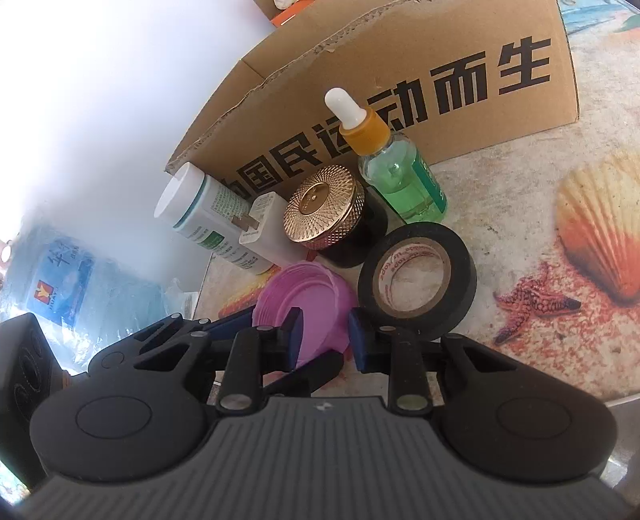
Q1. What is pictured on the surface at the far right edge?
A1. an orange seashell

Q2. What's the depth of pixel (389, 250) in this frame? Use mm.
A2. Around 170mm.

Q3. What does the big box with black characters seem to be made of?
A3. It seems to be made of brown cardboard.

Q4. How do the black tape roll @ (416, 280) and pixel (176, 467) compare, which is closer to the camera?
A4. Pixel (176, 467) is closer.

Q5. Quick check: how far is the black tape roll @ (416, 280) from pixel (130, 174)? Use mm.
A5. It comes to 874mm.

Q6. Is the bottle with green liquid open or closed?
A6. closed

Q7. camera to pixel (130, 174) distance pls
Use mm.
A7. Roughly 735mm.

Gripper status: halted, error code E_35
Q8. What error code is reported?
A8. E_35

